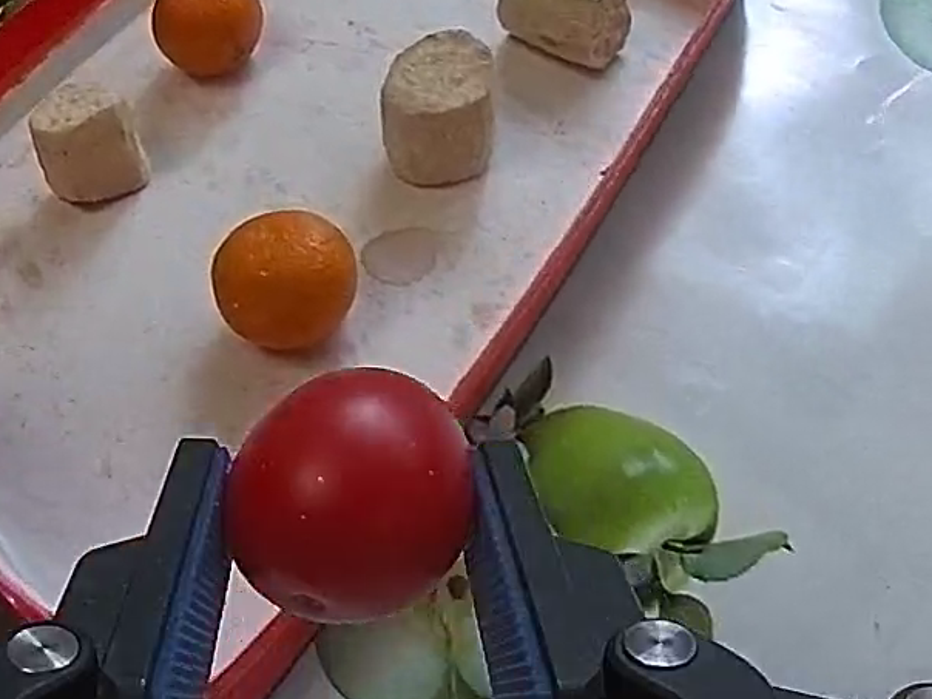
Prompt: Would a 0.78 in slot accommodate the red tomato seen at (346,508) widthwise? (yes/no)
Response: no

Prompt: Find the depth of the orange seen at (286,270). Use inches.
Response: around 8.7 in

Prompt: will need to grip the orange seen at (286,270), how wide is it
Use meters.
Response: around 0.035 m

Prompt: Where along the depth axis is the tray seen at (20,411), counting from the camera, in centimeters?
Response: around 23.9 cm

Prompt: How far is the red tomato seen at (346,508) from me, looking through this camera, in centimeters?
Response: around 10.2 cm

